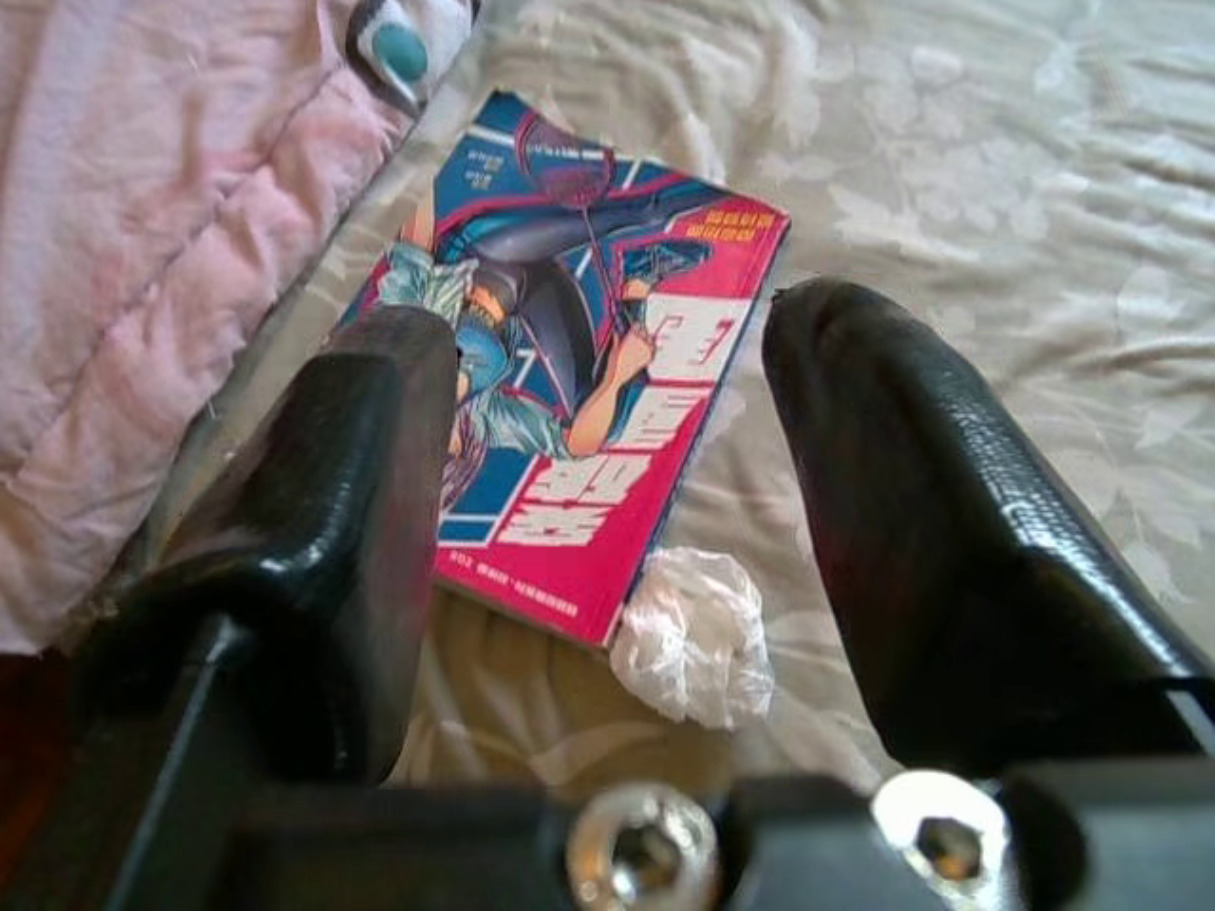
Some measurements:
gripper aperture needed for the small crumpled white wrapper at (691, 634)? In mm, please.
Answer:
47
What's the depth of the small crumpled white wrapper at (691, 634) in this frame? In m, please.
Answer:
0.240
